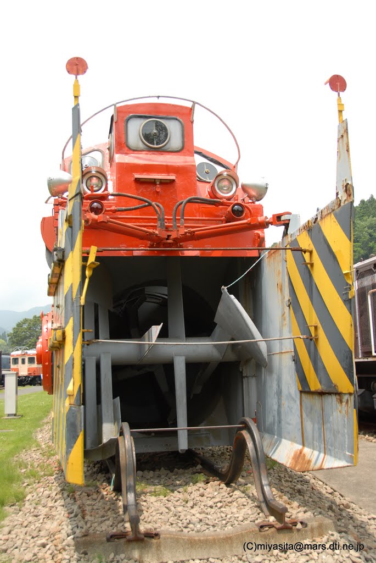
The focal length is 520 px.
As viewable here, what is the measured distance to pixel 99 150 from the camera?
5410 millimetres

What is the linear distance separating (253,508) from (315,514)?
1.31 feet

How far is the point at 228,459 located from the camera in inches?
206

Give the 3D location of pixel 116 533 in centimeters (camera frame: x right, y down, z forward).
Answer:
(-40, 141, 292)

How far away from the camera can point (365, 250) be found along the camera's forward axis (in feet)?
167

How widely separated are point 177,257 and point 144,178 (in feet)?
2.50

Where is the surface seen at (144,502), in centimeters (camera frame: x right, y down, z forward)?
(-31, 156, 369)

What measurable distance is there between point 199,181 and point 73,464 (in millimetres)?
3368

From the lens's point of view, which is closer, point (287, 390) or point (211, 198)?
point (287, 390)

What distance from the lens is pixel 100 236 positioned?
4219 mm

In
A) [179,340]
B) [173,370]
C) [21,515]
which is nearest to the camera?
[21,515]

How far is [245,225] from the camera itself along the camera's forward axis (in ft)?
13.7

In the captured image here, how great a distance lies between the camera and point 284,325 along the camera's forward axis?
4.03 m

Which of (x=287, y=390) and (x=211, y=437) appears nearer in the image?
(x=287, y=390)

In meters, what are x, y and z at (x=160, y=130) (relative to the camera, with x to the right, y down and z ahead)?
(-0.26, -1.42, 4.94)

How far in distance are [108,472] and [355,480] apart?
2.23 m

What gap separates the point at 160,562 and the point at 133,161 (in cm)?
326

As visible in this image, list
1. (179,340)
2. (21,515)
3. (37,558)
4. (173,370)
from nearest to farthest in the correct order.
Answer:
(37,558) < (21,515) < (179,340) < (173,370)

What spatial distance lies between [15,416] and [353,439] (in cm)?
1010

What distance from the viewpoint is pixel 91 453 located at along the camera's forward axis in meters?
4.02

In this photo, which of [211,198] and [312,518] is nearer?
[312,518]

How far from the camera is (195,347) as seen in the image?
444cm

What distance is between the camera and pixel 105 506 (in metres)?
3.64
